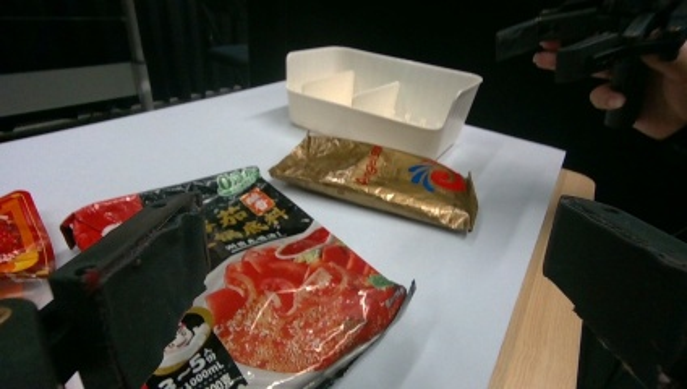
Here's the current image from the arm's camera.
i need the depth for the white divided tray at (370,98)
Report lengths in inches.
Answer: 17.8 in.
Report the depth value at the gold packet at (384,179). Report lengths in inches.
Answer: 13.2 in.
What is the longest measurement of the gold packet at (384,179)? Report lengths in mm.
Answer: 186 mm.
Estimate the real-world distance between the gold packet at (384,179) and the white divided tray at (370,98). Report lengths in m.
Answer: 0.162 m.
